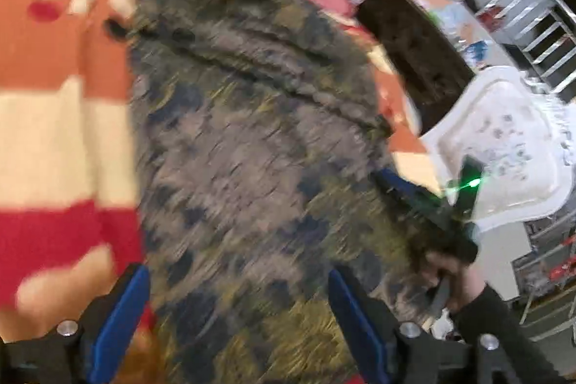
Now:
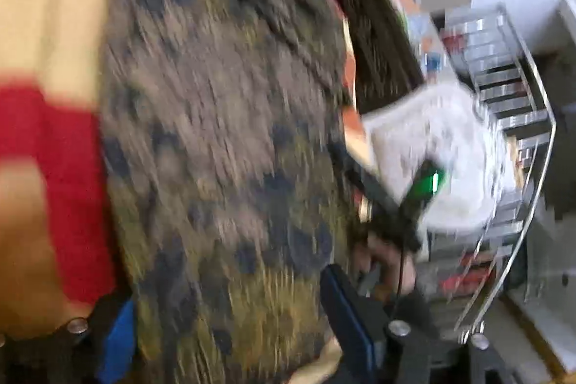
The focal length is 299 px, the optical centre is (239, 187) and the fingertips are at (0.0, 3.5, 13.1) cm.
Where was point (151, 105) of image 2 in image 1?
[178, 194]
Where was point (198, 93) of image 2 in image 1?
[217, 173]
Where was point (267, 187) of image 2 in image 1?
[295, 231]
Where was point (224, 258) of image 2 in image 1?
[255, 294]
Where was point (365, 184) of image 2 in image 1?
[411, 203]
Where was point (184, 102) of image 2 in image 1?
[205, 184]
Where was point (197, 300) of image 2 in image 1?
[230, 327]
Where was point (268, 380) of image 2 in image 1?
out of view
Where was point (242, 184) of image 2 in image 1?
[268, 233]
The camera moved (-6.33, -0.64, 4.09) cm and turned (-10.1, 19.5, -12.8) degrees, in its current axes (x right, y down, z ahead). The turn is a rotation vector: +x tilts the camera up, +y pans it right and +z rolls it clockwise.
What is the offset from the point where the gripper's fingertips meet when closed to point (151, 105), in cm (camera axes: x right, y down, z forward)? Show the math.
Match in image 1: (178, 194)
Lens distortion: small
Without the rotation = (178, 194) rotated by (10.1, -19.5, 12.8) degrees = (64, 109)
Parallax in x = 64 - 151 = -87 px
Pixels from centre = 64 - 239 = -175 px
Depth = (focal length · move right - pixels from centre · move ahead) / parallax = (299 · (-6.33) - (-175) · 4.09) / (-87) = (-1892.67 - (-715.75)) / (-87) = -1176.92 / (-87) = 13.5 cm
Right of the camera ≈ -4.2 cm
Down from the camera ≈ -3.9 cm
From the fingertips = (right, down, depth) - fingertips = (-4.2, -3.9, 13.5) - (0.0, 3.5, 13.1) = (-4.2, -7.4, 0.4) cm
Between the fingers? no
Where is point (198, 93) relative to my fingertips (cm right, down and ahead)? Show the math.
Match in image 1: (217, 173)
Lens distortion: small
Without the rotation = (217, 173) rotated by (10.1, -19.5, 12.8) degrees = (117, 98)
Parallax in x = 117 - 198 = -81 px
Pixels from centre = 117 - 239 = -122 px
Depth = (focal length · move right - pixels from centre · move ahead) / parallax = (299 · (-6.33) - (-122) · 4.09) / (-81) = (-1892.67 - (-498.98)) / (-81) = -1393.69 / (-81) = 17.2 cm
Right of the camera ≈ -2.4 cm
Down from the camera ≈ -5.6 cm
From the fingertips = (right, down, depth) - fingertips = (-2.4, -5.6, 17.2) - (0.0, 3.5, 13.1) = (-2.4, -9.1, 4.1) cm
Between the fingers? no
